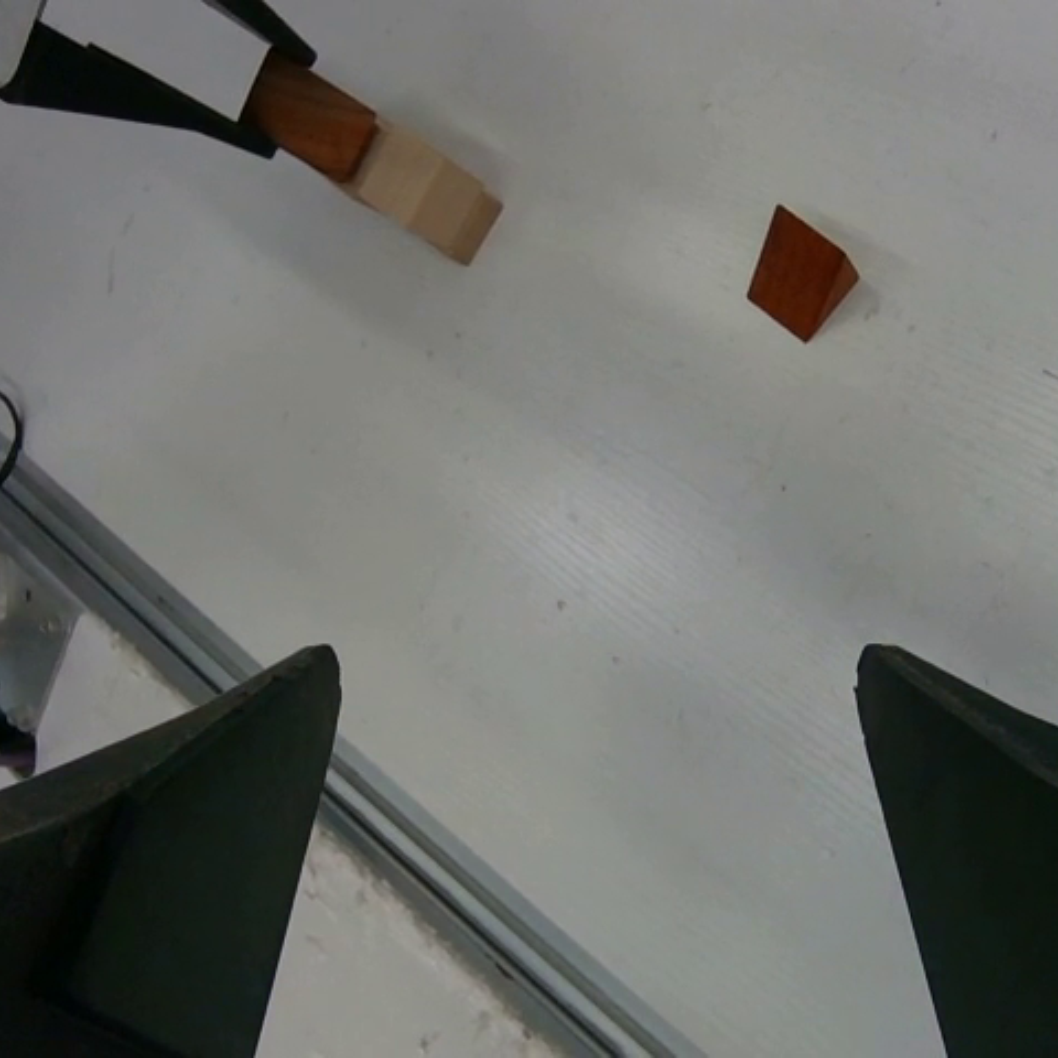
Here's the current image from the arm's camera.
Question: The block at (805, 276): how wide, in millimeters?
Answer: 31

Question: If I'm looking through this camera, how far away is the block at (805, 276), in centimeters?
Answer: 28.5

